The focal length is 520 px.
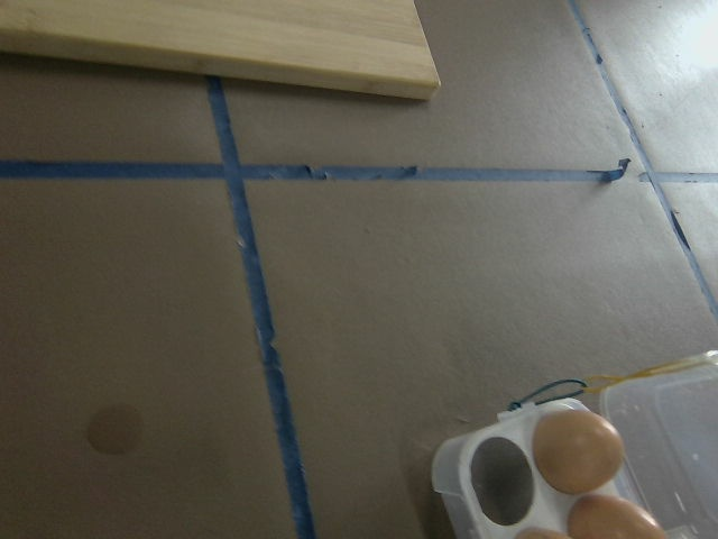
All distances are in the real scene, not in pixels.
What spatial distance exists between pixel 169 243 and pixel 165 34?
130 millimetres

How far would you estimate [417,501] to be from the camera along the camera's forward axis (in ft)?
0.92

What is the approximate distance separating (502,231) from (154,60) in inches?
10.12

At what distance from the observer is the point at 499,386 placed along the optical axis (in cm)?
33.1

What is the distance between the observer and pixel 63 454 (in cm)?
22.5

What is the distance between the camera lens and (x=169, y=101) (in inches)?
12.23

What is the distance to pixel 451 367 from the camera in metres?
0.32

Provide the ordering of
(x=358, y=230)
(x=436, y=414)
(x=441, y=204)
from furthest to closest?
(x=441, y=204)
(x=358, y=230)
(x=436, y=414)

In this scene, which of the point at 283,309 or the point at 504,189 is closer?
the point at 283,309

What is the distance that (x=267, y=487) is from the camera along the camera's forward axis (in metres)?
0.25

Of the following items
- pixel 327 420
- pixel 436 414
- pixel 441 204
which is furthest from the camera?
pixel 441 204

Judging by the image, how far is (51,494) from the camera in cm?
21.8

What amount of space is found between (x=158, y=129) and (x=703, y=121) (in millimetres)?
580

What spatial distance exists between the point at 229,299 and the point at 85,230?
0.259 feet

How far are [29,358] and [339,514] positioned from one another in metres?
0.16

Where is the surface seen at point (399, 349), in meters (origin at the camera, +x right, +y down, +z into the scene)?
(0.024, 0.046, 0.312)

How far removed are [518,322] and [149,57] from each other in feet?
0.94

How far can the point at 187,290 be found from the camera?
27.4 cm

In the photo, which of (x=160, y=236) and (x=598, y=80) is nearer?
(x=160, y=236)

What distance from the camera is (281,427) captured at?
267 millimetres

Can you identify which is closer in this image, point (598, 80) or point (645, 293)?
point (645, 293)

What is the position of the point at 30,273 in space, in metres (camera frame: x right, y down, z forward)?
(-0.155, 0.000, 0.246)

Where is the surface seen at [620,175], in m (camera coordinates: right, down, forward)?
(0.233, -0.086, 0.464)
